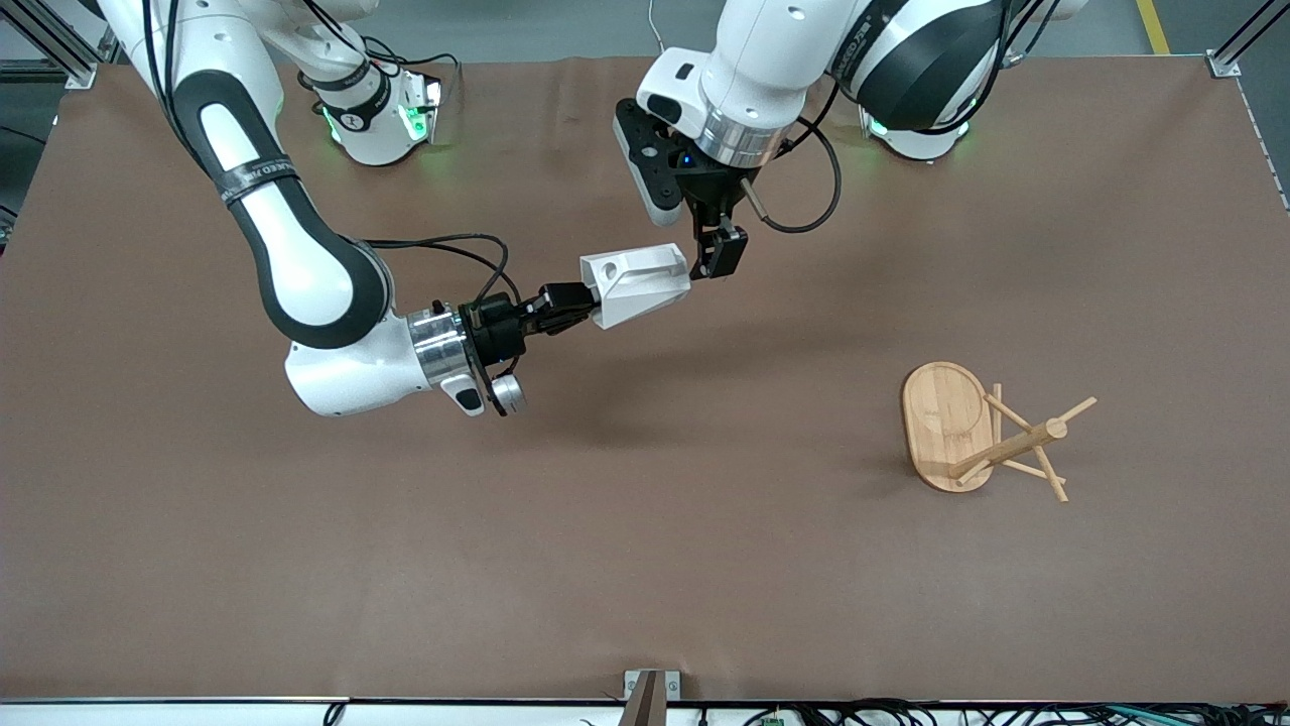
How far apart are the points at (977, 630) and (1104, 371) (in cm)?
50.4
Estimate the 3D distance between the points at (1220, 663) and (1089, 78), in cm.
109.5
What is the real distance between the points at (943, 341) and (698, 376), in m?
0.43
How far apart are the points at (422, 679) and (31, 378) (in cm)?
89.0
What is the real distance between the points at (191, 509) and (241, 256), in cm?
47.0
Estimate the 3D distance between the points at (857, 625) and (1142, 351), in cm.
70.0
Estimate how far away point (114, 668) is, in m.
0.99
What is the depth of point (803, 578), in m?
1.02
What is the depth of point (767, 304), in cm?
118.2
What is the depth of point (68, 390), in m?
1.15
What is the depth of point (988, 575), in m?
1.01
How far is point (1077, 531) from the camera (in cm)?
103.0
